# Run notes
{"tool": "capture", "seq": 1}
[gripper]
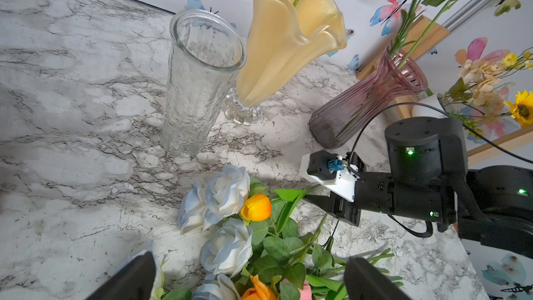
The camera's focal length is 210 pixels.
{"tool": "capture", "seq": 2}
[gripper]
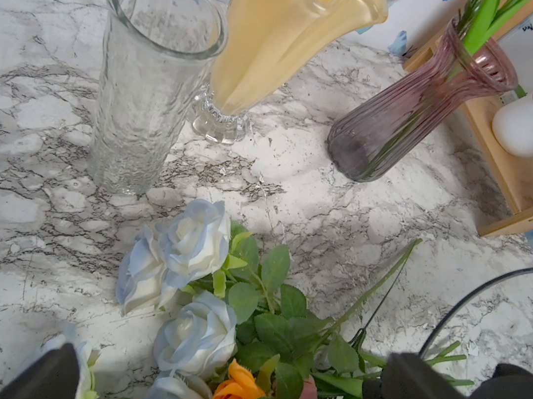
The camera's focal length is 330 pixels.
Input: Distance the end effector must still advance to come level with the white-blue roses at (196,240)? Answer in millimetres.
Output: 149 mm
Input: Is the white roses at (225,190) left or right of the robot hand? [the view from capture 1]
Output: Left
